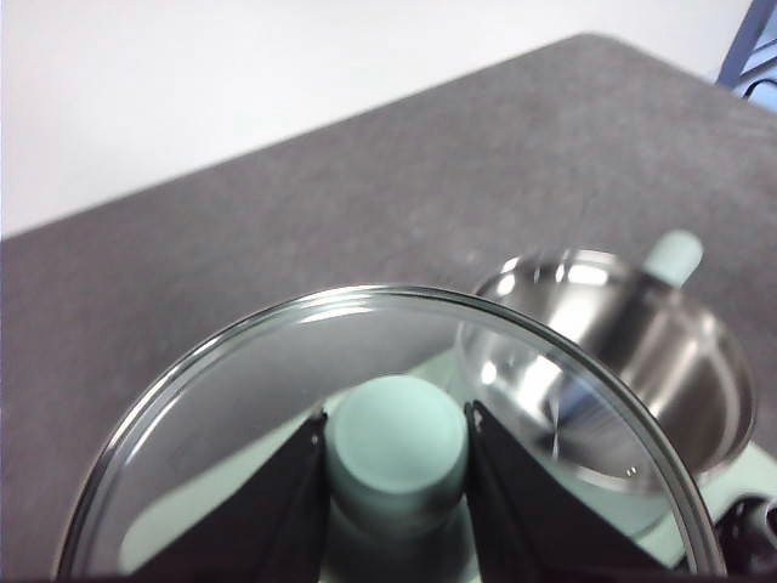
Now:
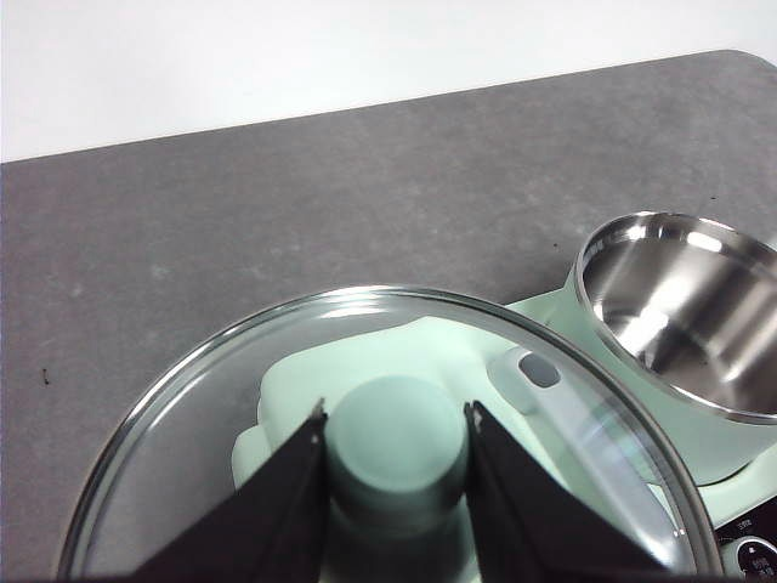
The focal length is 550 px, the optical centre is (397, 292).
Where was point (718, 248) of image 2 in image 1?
[604, 279]
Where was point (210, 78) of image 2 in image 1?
[27, 169]
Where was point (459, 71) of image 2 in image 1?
[317, 105]
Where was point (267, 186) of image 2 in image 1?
[120, 279]
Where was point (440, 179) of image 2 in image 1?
[316, 230]
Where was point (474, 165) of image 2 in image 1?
[350, 208]
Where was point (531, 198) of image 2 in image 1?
[415, 233]
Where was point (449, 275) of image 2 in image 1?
[342, 341]
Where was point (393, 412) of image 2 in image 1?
moved
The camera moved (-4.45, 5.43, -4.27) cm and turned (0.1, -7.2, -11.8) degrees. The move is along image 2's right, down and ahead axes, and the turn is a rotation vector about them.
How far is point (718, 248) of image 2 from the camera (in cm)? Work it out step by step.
Match in image 1: (604, 279)
Lens distortion: small
With the camera's turn undone = (604, 279) rotated by (-0.1, 7.2, 11.8) degrees = (685, 332)
Disparity in y = 332 - 248 = 84 px
Pixels from centre = 332 - 292 = 40 px
Depth = (focal length * move down - pixels from centre * move ahead) / disparity = (550 * 5.43 - 40 * (-4.27)) / 84 = (2986.5 - (-170.8)) / 84 = 3157.3 / 84 = 37.6 cm
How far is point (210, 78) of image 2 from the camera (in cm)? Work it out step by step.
Match in image 1: (27, 169)
Lens distortion: small
With the camera's turn undone = (27, 169) rotated by (-0.1, 7.2, 11.8) degrees = (149, 117)
Disparity in x = 149 - 210 = -61 px
Pixels from centre = 149 - 397 = -248 px
Depth = (focal length * move right - pixels from centre * move ahead) / disparity = (550 * (-4.45) - (-248) * (-4.27)) / (-61) = (-2447.5 - 1058.96) / (-61) = -3506.46 / (-61) = 57.5 cm
